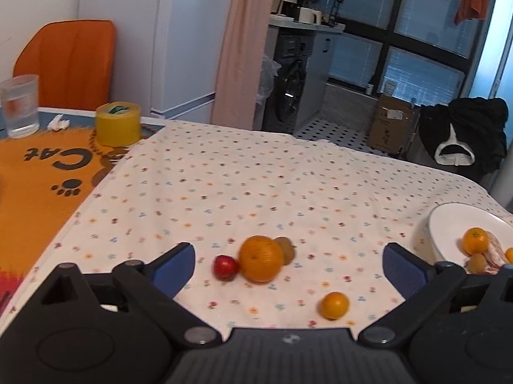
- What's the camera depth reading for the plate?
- The depth of the plate is 38.9 centimetres.
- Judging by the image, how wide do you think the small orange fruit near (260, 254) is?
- A grasp on the small orange fruit near (260, 254) requires a jaw opening of about 4.1 centimetres.
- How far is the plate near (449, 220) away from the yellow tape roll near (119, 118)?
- The straight-line distance between the plate near (449, 220) and the yellow tape roll near (119, 118) is 51.1 centimetres.
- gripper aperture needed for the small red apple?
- Measured across, the small red apple comes to 2.4 centimetres.
